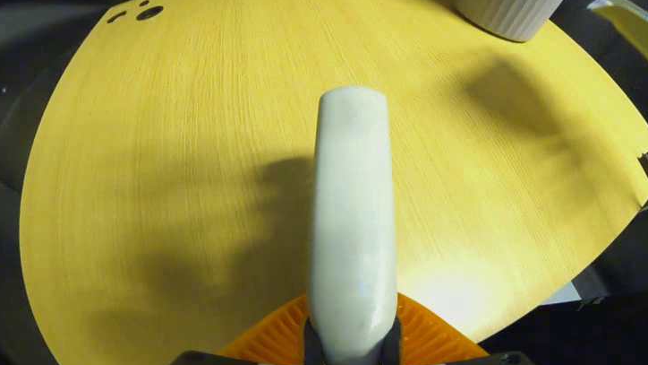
If I'm looking through this camera, how far away is the surface at (397,17), in centimetres? Answer in a sentence.
Answer:
The camera is separated from the surface at (397,17) by 36.6 cm.
Is the surface at (174,90) or the surface at (494,191) the nearer one? Answer in a sentence.
Answer:
Looking at the surface at (174,90) and the surface at (494,191), the camera sits closer to the surface at (494,191).
Quick one: depth of the surface at (263,117), in centimetres? Answer in a sentence.
Answer:
In this image, the depth of the surface at (263,117) is roughly 26.1 cm.
depth from camera for the surface at (391,91)
In centimetres, please. Tell me briefly.
Answer:
The surface at (391,91) is at a depth of 28.3 cm.
Find the distance between the surface at (225,302) and the camera. In centimetres, please. Answer in a sentence.
Answer:
From where the picture was taken, the surface at (225,302) is about 18.4 cm away.
